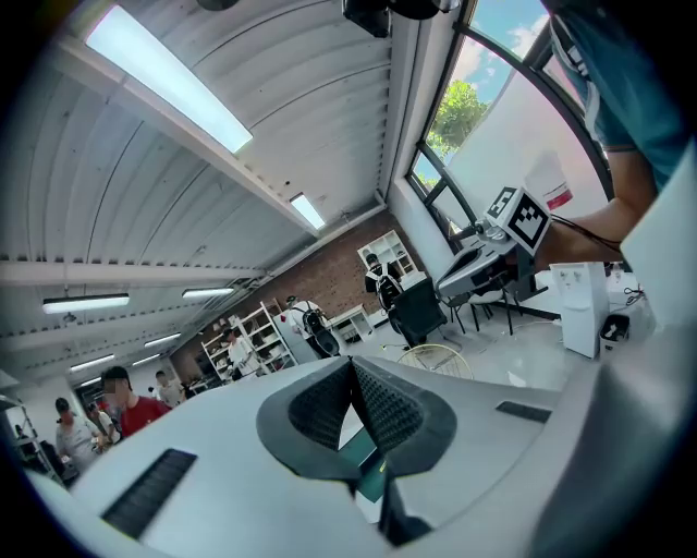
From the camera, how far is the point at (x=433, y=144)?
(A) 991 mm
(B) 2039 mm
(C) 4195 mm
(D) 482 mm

B

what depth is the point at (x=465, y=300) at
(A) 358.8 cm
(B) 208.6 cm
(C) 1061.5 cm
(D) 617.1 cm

B

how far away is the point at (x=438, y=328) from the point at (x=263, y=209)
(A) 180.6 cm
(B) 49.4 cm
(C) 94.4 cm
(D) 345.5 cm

D

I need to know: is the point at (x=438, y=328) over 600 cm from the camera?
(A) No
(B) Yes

A

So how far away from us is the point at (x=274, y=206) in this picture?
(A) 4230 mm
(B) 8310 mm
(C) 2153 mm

C

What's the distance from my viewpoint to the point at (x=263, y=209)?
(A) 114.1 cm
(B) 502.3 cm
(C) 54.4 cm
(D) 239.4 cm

D

